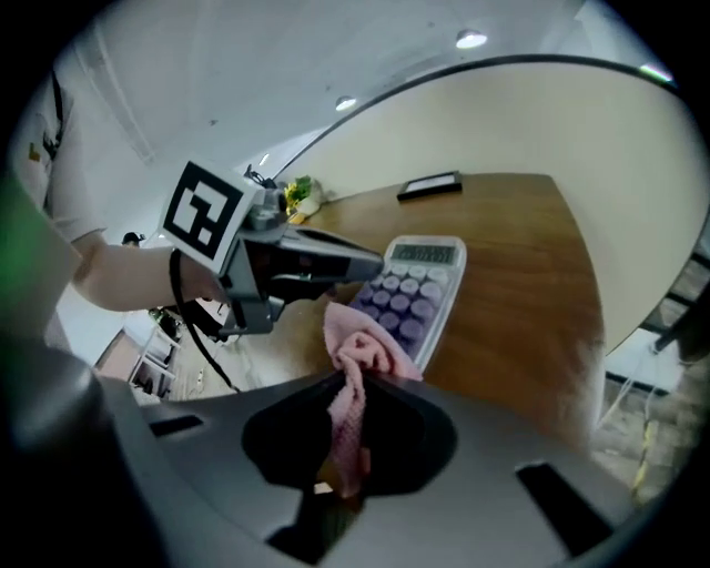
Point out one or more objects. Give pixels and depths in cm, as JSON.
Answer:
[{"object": "calculator", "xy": [415, 288], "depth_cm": 14.3}, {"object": "cloth", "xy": [357, 354], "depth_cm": 10.4}]

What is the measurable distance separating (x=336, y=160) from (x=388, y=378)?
73.3cm

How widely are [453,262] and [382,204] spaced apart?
335 millimetres

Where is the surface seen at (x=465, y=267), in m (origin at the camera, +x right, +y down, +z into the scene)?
(0.124, -0.023, 0.171)

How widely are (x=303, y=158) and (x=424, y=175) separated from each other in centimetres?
56.8

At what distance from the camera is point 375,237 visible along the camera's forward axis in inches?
12.14

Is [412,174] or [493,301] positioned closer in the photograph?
[493,301]

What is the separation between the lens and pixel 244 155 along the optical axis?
9.753 ft

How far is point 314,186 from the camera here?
28.73 inches

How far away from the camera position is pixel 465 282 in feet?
0.524

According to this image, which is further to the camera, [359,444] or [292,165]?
[292,165]

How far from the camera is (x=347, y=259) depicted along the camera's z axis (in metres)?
0.143

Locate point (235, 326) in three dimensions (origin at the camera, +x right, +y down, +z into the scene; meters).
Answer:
(-0.122, 0.039, 0.146)

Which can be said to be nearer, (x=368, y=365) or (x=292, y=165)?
(x=368, y=365)

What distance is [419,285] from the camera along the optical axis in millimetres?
145

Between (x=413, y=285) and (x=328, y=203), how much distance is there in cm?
74.3

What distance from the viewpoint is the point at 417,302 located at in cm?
13.3

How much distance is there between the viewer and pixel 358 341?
11.1 centimetres
